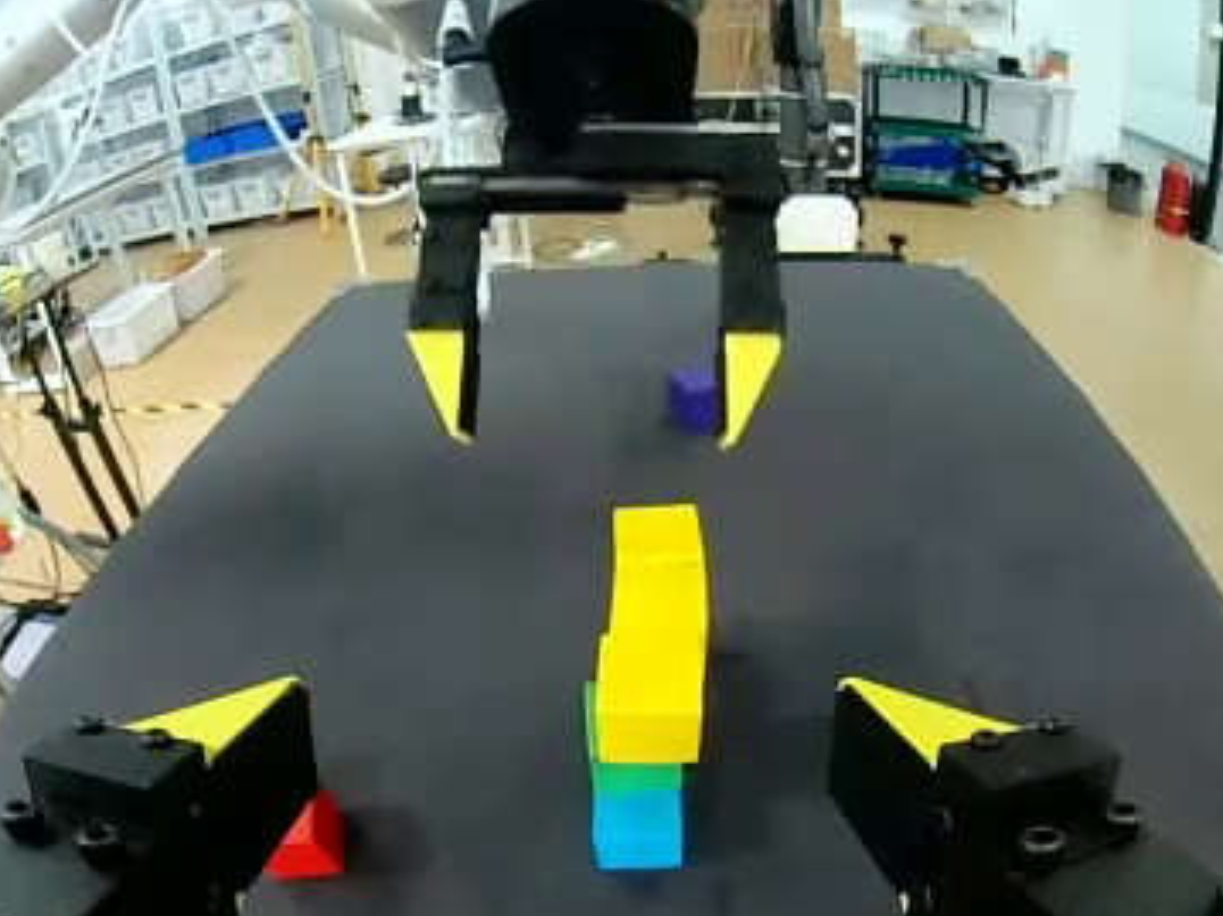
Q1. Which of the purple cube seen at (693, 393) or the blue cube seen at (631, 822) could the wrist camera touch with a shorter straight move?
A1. The blue cube

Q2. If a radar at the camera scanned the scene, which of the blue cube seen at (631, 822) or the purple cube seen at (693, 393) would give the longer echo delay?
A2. The purple cube

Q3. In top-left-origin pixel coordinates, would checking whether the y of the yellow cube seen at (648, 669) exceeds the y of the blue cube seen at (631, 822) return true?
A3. No

